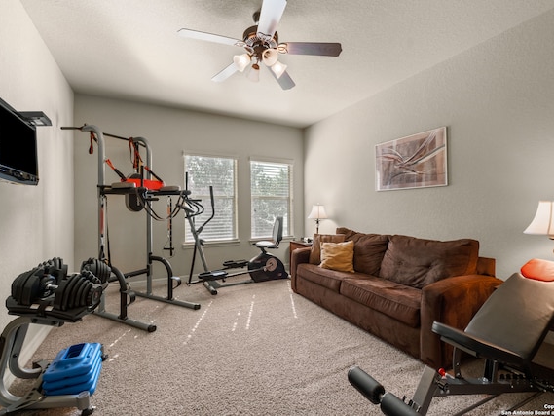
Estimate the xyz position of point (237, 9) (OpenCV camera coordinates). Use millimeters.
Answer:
(-330, -1634, 2240)

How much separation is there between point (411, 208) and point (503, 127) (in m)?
1.27

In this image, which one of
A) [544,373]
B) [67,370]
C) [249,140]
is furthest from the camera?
[249,140]

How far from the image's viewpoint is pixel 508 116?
2576 mm

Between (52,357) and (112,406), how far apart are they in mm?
991

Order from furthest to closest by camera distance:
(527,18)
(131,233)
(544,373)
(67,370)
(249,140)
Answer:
(249,140) → (131,233) → (527,18) → (544,373) → (67,370)

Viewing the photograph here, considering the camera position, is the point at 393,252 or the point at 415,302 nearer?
the point at 415,302

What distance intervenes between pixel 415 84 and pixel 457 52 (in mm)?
551

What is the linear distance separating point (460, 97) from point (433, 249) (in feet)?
5.49

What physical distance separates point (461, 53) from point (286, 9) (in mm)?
1976

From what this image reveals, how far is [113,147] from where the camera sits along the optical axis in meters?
4.02

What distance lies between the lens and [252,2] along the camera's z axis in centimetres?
217

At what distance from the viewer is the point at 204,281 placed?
3778 millimetres

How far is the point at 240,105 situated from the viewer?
14.3 ft

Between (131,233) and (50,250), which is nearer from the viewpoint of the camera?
(50,250)

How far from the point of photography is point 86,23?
2395 millimetres

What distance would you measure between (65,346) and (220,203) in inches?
115

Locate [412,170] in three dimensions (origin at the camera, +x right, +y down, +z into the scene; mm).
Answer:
(1718, -484, 3494)

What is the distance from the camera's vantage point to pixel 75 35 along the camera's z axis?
2.54m

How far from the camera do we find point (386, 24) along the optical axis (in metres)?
2.45

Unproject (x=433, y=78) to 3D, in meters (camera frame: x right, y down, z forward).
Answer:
(1.82, -1.50, 3.19)

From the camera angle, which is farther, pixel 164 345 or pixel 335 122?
pixel 335 122

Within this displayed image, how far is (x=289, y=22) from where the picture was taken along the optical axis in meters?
2.43
